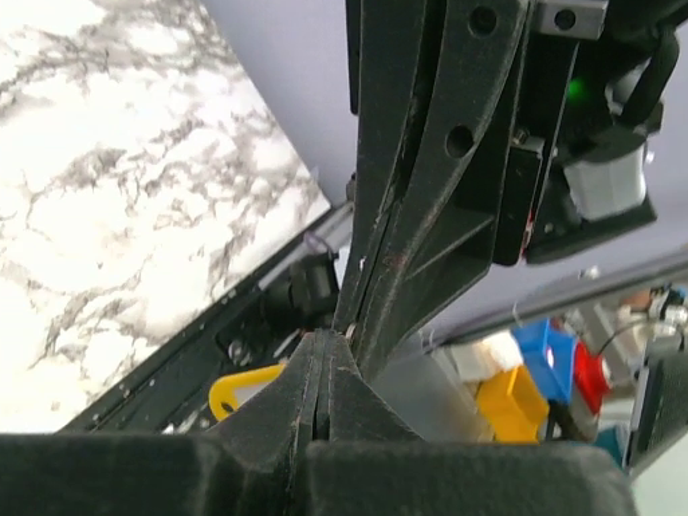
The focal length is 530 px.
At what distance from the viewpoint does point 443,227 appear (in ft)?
0.60

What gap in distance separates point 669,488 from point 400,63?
285.4 centimetres

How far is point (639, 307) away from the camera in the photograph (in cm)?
145.0

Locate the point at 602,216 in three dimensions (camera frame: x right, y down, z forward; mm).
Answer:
(232, -37, 469)

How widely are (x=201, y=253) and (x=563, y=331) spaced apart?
3.155 ft

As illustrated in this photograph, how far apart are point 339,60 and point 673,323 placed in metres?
1.14

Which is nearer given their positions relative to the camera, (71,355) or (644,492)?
(71,355)

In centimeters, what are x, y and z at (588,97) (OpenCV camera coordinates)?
(12.1, -7.9, 26.0)

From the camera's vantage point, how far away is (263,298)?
70.1 cm

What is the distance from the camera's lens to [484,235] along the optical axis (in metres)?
0.19

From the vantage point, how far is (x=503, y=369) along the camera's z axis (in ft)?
3.29

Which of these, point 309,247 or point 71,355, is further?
point 309,247

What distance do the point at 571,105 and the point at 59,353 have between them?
47.9 centimetres

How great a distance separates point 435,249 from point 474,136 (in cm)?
4.0

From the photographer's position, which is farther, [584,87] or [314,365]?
[584,87]

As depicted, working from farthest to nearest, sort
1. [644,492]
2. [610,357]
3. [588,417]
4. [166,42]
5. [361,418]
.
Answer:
[644,492]
[588,417]
[610,357]
[166,42]
[361,418]

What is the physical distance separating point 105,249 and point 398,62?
1.618 feet

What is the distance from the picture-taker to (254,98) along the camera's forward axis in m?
0.85

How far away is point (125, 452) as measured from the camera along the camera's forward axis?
3.3 centimetres

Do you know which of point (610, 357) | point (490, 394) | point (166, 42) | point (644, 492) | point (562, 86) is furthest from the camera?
point (644, 492)

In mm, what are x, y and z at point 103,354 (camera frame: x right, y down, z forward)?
(-242, 98, 525)

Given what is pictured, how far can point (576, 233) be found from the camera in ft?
1.60

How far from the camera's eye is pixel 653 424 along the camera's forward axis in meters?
0.65
